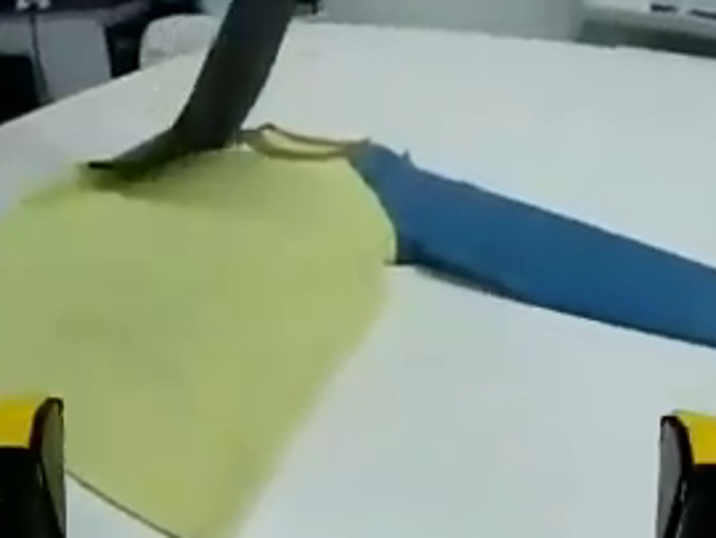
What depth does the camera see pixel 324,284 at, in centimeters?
37.7
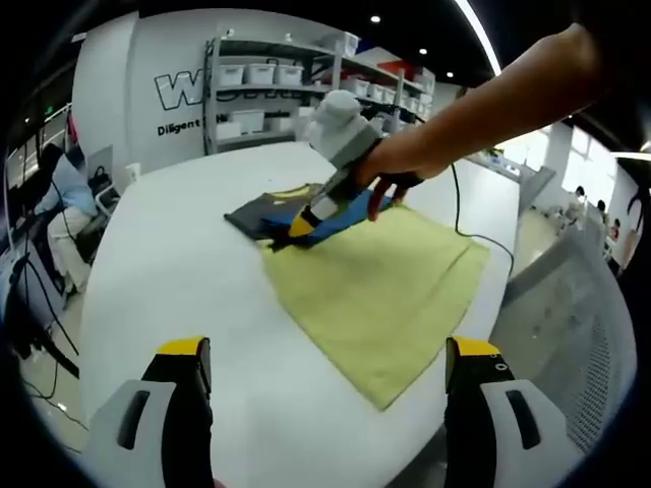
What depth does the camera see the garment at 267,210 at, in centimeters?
39.6
